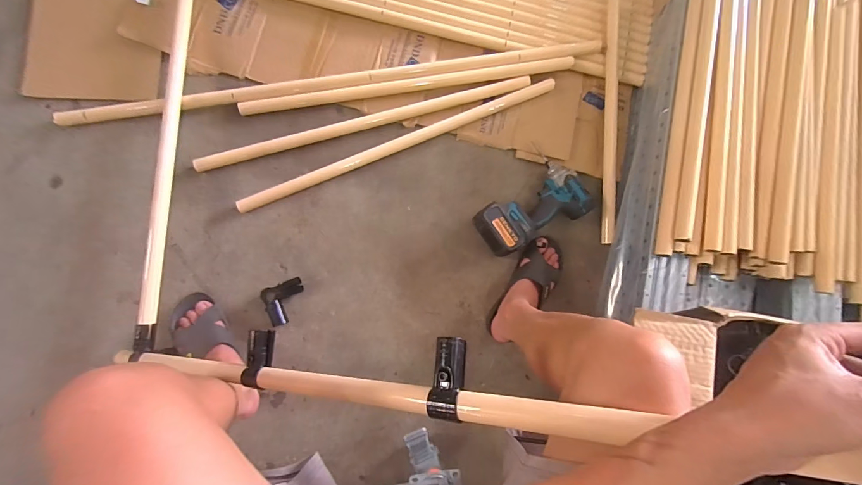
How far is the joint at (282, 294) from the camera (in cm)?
75.1
